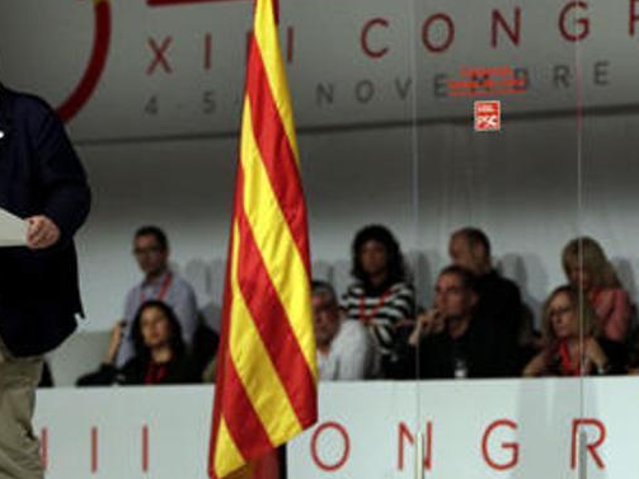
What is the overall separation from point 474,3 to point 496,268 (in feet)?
3.07

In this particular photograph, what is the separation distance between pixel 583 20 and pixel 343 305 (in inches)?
83.4

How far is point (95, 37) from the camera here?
582 inches

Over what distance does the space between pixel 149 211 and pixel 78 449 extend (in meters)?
2.63

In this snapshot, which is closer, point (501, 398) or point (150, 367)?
point (501, 398)

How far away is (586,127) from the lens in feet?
42.4

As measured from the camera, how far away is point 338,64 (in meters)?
13.9

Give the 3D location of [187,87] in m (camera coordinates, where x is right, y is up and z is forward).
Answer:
(-0.52, 0.60, 14.53)

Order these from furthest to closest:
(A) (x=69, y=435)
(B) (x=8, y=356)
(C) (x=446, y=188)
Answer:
(A) (x=69, y=435), (C) (x=446, y=188), (B) (x=8, y=356)

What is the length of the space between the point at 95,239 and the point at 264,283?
5.65 meters

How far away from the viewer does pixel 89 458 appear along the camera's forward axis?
40.9 ft

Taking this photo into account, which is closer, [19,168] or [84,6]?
[19,168]

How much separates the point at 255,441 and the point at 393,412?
6.91 ft

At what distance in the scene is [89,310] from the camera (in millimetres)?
15044

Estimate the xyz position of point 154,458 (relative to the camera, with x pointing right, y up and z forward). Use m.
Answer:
(-0.55, -0.73, 12.29)

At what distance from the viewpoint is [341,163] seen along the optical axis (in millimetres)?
14096

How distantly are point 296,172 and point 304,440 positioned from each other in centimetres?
241

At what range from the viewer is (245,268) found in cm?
948

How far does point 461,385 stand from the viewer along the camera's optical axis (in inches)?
400

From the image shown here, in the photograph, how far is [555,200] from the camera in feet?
34.5

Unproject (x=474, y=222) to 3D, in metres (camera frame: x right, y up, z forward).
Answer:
(0.40, 0.04, 9.59)

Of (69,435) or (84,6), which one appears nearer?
(69,435)

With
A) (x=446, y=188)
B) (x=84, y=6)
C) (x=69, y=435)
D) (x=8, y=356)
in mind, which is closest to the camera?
(x=8, y=356)
